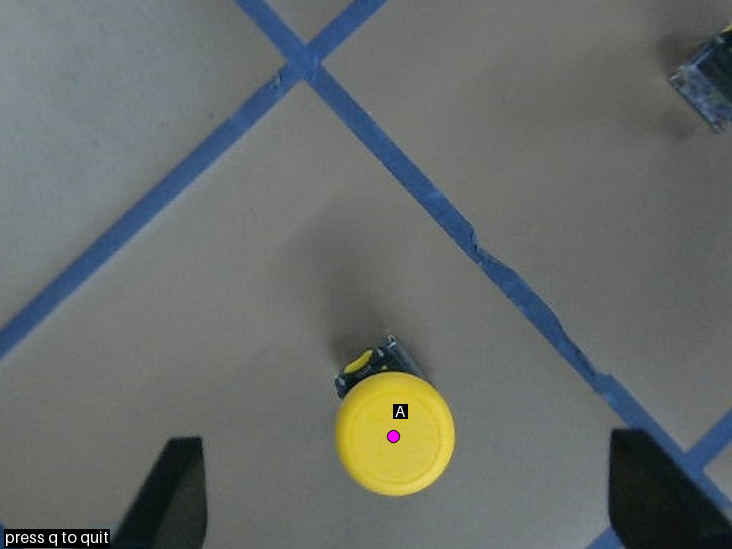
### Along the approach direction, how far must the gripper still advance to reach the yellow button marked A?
74 mm.

